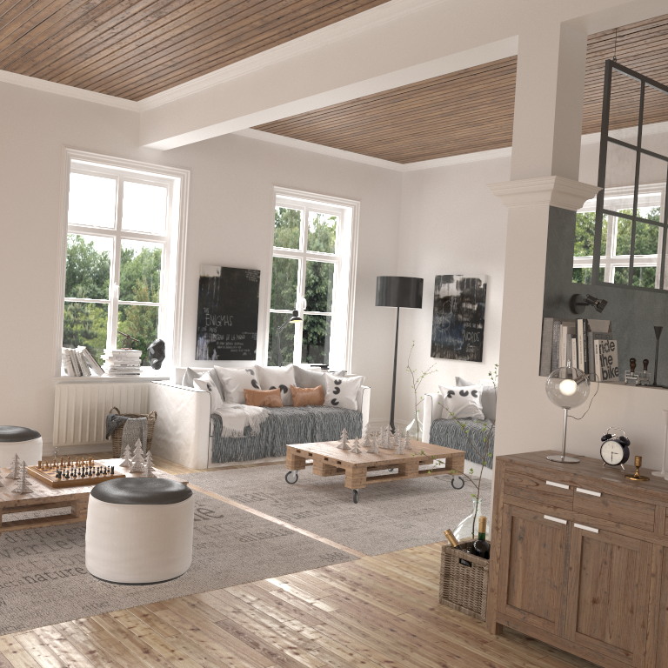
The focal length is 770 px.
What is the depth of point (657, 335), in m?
3.28
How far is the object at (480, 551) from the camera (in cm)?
366.2
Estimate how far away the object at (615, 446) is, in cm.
314.7
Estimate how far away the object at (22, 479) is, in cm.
403.0
